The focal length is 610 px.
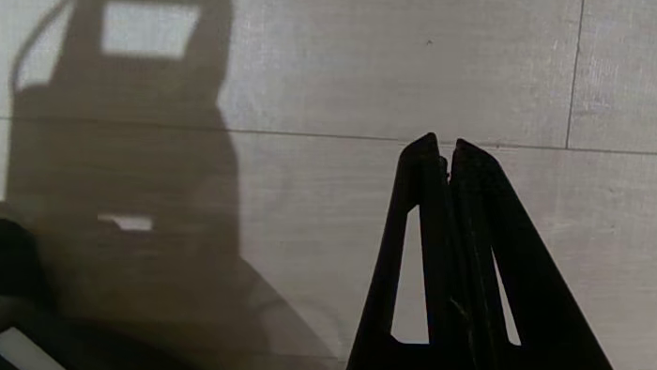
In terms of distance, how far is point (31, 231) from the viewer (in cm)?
54.1

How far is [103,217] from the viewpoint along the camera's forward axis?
531 mm

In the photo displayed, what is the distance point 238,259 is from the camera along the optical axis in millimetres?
528

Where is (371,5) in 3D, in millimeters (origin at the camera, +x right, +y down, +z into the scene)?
(34, -142, 471)

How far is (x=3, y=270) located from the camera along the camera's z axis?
486mm

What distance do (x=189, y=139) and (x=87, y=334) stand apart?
19.7 centimetres

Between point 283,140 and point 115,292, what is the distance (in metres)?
0.20

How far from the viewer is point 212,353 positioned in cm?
55.0

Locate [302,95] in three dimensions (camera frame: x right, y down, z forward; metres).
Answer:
(-0.020, -0.073, 0.492)

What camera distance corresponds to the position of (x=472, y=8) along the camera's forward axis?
46.2cm

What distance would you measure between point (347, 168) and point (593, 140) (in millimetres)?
205

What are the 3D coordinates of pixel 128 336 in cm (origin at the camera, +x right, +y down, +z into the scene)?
(-17.4, 13.3, 55.4)

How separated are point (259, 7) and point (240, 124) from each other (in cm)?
9.4

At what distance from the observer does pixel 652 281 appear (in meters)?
0.49

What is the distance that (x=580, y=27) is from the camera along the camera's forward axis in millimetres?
456

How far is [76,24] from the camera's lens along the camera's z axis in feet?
1.63

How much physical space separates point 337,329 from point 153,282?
0.16 meters

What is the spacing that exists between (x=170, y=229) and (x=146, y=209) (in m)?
0.03
